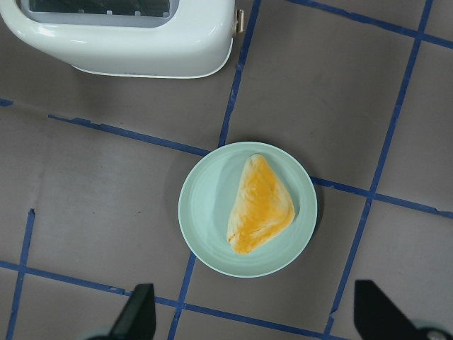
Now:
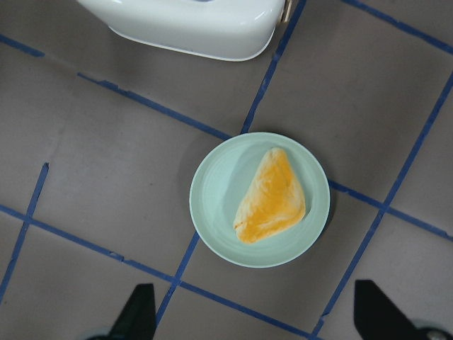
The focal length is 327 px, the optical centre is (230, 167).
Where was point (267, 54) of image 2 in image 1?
[230, 65]
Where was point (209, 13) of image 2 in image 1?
[161, 39]
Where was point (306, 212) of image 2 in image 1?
[296, 213]
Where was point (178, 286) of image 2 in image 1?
[183, 309]
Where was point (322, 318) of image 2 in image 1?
[331, 315]
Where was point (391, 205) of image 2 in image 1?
[377, 191]
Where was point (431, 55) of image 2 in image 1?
[387, 41]
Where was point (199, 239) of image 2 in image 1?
[196, 259]
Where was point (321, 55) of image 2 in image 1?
[282, 58]
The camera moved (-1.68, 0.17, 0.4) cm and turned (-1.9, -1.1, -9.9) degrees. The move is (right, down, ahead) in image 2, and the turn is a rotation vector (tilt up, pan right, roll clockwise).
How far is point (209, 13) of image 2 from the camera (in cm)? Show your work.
Same point in image 1: (161, 39)
Lens distortion: small
Corrected for the turn = (161, 39) rotated by (1.9, 1.1, 9.9) degrees = (191, 17)
Parallax in x = 191 - 209 = -18 px
Pixels from centre = 191 - 230 = -39 px
Depth = (focal length * move right - pixels from centre * move ahead) / parallax = (327 * (-1.68) - (-39) * 0.4) / (-18) = (-549.36 - (-15.6)) / (-18) = -533.76 / (-18) = 29.7 cm
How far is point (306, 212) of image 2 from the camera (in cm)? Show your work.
Same point in image 1: (296, 213)
Lens distortion: small
Corrected for the turn = (296, 213) rotated by (1.9, 1.1, 9.9) degrees = (294, 213)
Parallax in x = 294 - 306 = -12 px
Pixels from centre = 294 - 230 = 64 px
Depth = (focal length * move right - pixels from centre * move ahead) / parallax = (327 * (-1.68) - 64 * 0.4) / (-12) = (-549.36 - 25.6) / (-12) = -574.96 / (-12) = 47.9 cm
